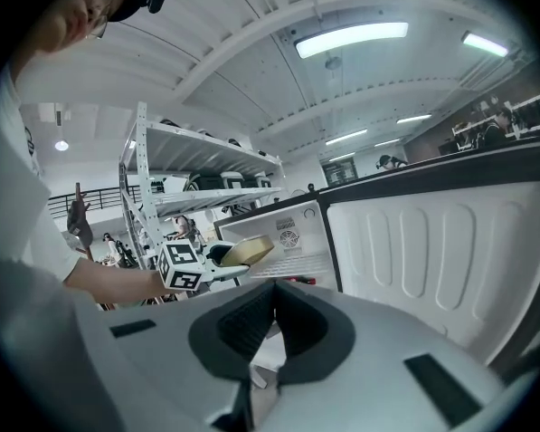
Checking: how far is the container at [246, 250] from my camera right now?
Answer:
Approximately 0.32 m.
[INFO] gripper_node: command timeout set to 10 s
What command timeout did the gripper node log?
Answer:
The gripper node logged a command timeout of 10 s.
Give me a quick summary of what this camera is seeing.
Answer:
A fisheye view from a gripper in an indoor workspace, with a person at left, a hand-held device with black-and-white markers holding a round tan object, a metal shelf rack and a white open chest or bin-like interior.
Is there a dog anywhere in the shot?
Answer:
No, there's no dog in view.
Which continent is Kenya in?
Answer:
Africa
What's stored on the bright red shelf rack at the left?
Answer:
The rack is white or grey, not red.
